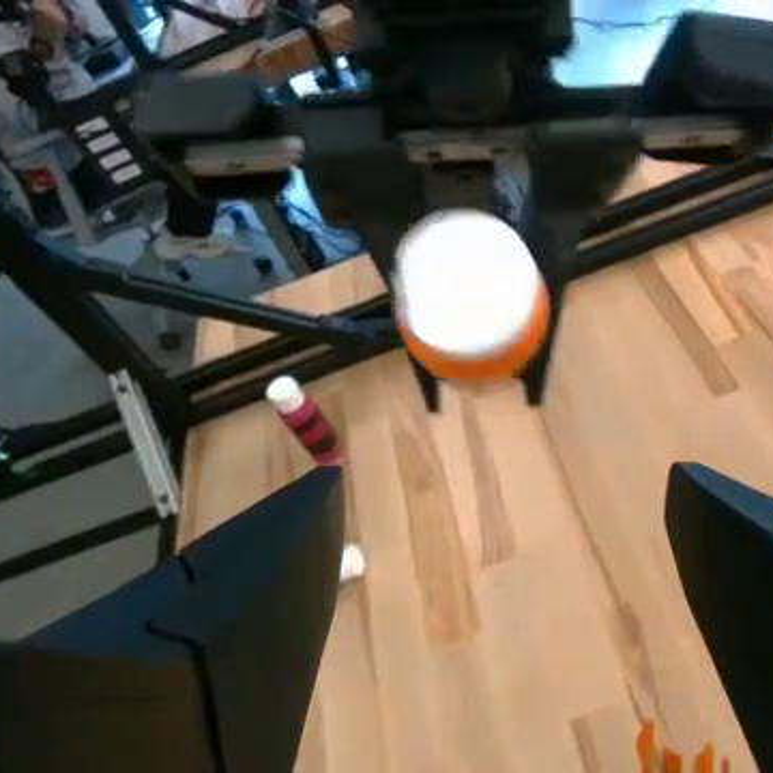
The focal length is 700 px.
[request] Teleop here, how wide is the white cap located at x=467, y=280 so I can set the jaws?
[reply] Approximately 2.8 centimetres.
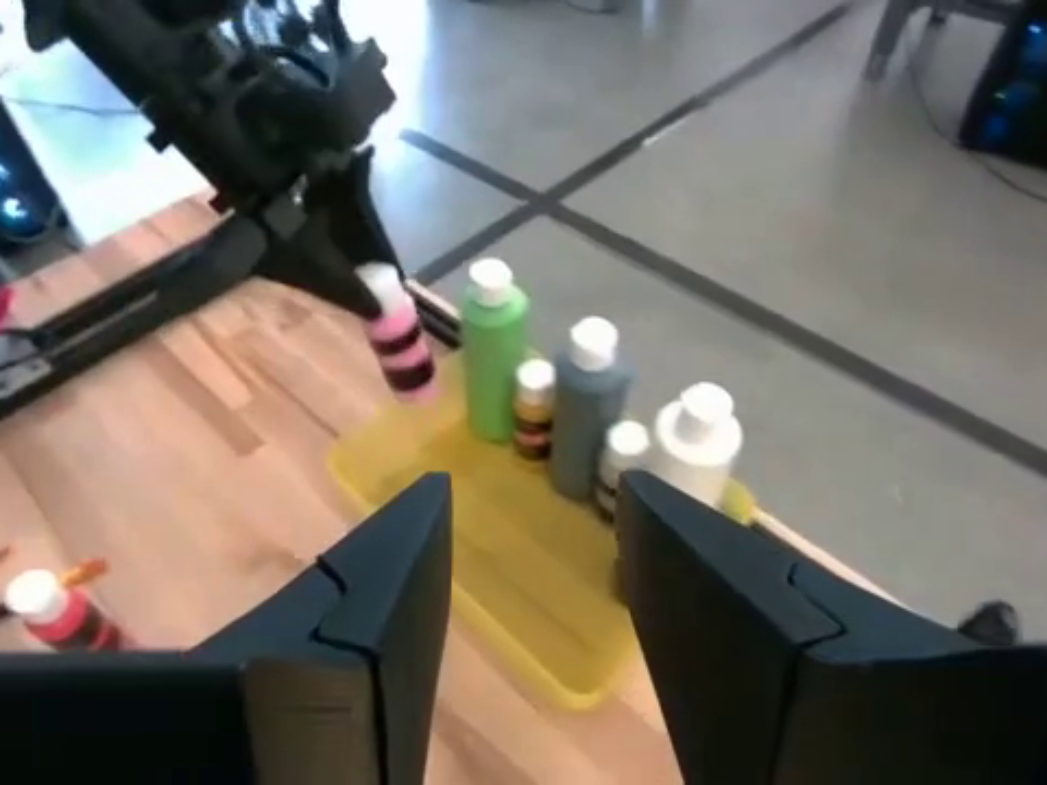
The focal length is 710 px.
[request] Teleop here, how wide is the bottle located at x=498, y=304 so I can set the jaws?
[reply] Approximately 4.5 centimetres.
